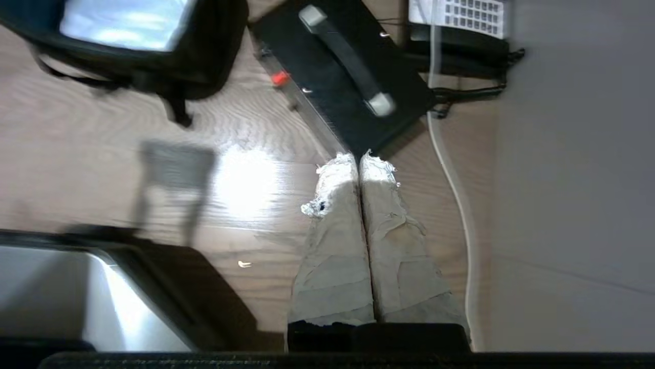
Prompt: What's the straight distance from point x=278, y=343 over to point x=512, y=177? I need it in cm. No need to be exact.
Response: Around 54 cm, point to point.

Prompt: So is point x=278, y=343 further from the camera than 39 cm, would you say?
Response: Yep.

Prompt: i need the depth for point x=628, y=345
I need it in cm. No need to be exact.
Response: Estimated at 39 cm.

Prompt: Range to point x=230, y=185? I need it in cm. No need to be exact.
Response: Maybe 63 cm.

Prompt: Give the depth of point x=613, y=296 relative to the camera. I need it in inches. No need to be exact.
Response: I'd estimate 16 in.

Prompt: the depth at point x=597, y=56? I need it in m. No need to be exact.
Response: 0.45 m, roughly.

